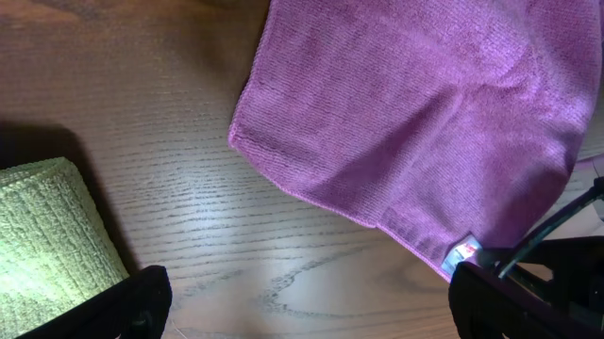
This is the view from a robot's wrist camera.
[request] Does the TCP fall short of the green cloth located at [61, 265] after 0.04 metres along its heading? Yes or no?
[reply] Yes.
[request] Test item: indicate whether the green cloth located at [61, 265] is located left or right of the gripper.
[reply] Left, as far as I can tell.
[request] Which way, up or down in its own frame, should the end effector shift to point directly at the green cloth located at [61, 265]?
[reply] It's down in the gripper's frame.
